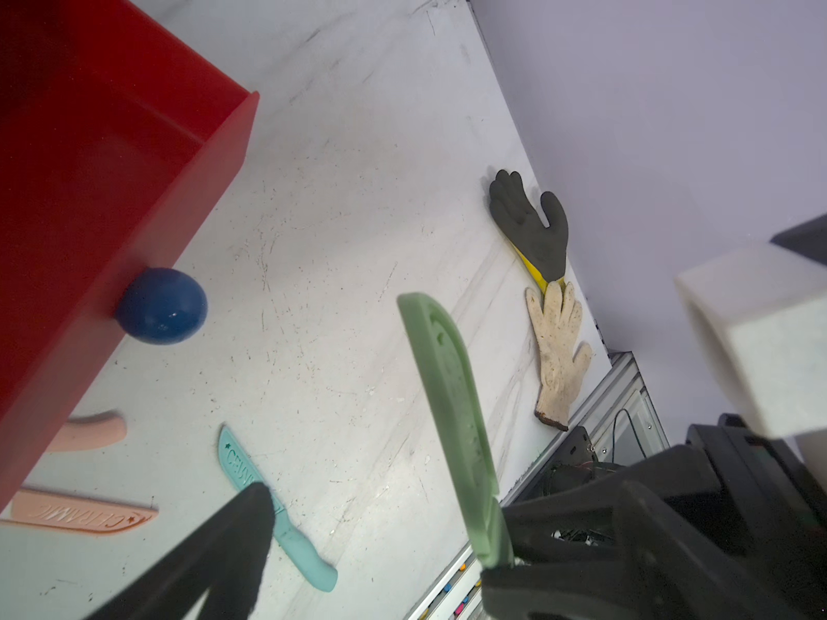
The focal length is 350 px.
what's the in-plane offset to the pulled-out drawer seen at (x=68, y=350) from the tool tip's line
Roughly is fine. -> Left 0.13 meters, up 0.02 meters.
How far is it, along the gripper's heading, from the fingertips to the pulled-out drawer seen at (x=68, y=350)? Roughly is fine. -> Roughly 0.03 meters.
